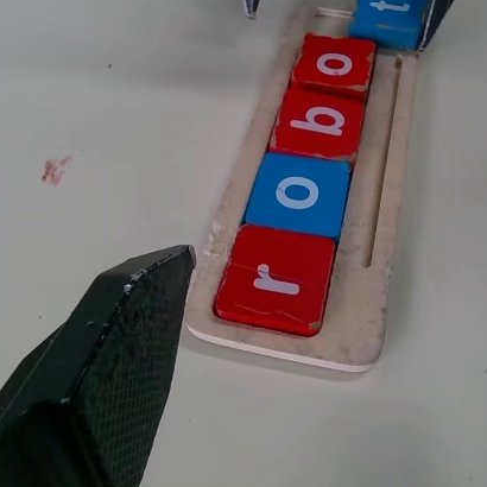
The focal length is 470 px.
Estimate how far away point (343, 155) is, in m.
0.17
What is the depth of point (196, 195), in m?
0.17
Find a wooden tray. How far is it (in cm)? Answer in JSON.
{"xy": [348, 343], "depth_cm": 13.9}
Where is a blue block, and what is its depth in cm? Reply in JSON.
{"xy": [297, 193], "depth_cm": 16.0}
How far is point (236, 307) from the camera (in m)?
0.14
